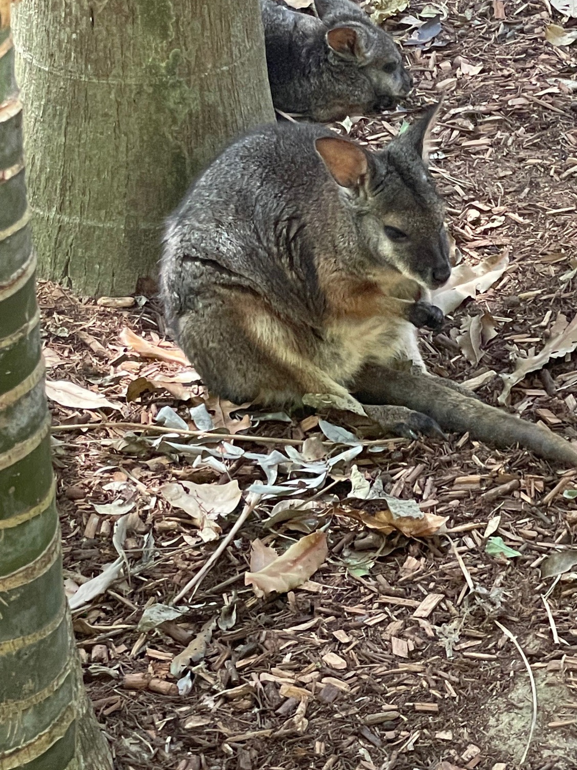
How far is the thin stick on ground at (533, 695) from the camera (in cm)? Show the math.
Opposite edges: (495, 621), (516, 769)
Actual size ≈ 39.8 cm
Size in the image = √((516 − 495)² + (769 − 621)²) = 149 px
Focal length ≈ 1160 px
Depth = focal length × actual size ÷ size in the image = 1160 × 39.8 ÷ 149 = 309.9 cm
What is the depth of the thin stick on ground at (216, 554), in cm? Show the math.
Opposite edges: (258, 494), (177, 602)
Actual size ≈ 39.9 cm
Size in the image = √((258 − 177)² + (602 − 494)²) = 135 px
Depth = focal length × actual size ÷ size in the image = 1160 × 39.9 ÷ 135 = 342.8 cm
